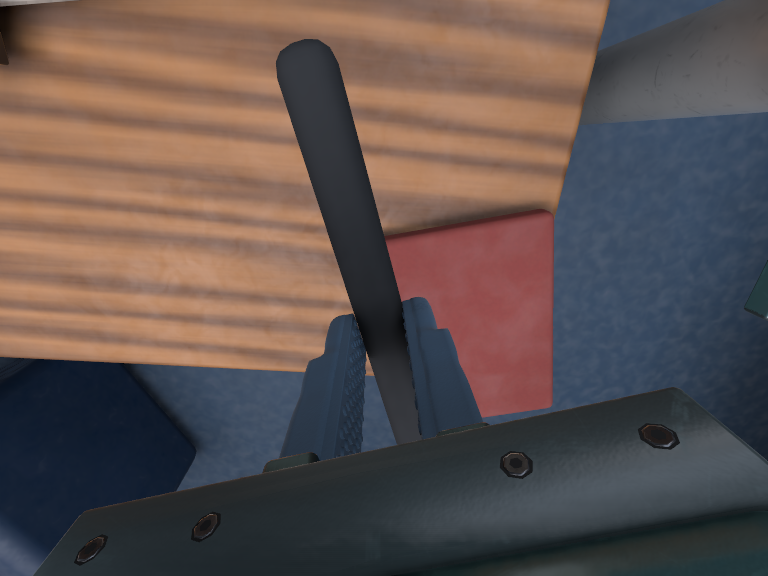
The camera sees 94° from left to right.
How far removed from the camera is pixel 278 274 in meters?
0.482

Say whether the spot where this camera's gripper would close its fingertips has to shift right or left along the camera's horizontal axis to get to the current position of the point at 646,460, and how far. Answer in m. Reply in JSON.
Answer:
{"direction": "right", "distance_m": 0.036}

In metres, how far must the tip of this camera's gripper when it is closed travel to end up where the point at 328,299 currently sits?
0.354

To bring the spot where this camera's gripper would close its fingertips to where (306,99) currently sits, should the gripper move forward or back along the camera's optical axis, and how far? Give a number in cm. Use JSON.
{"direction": "back", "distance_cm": 4.2}

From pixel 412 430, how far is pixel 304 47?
0.151 meters

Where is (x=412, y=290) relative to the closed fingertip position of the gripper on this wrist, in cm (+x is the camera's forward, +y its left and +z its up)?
(30.4, -3.6, 1.3)

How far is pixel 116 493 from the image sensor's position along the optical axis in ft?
3.846

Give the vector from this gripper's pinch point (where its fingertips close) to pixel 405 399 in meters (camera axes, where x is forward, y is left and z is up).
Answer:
(0.003, -0.010, -0.032)

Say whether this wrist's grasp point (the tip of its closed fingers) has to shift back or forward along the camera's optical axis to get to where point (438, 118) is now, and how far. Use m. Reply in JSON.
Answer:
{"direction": "forward", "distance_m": 0.260}

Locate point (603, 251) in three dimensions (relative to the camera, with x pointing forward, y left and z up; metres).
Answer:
(1.263, -0.775, 0.129)

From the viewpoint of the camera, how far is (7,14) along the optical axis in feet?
1.208

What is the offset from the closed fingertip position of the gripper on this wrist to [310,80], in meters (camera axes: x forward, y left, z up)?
(-0.044, 0.022, 0.079)

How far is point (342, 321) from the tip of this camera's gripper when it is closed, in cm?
1.9

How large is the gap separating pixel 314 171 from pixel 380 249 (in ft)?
0.116

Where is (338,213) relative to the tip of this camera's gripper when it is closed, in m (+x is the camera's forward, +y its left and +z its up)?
(-0.028, 0.016, 0.042)

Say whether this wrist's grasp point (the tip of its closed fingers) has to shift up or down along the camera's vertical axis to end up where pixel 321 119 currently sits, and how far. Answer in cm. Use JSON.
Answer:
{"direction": "up", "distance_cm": 6.9}

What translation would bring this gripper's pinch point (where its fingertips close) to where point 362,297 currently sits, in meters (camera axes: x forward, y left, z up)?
(-0.015, 0.008, 0.013)

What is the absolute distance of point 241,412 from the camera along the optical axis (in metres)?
1.513

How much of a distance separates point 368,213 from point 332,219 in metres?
0.013

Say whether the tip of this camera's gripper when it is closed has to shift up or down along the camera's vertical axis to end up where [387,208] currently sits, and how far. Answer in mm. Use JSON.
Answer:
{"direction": "up", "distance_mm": 116}
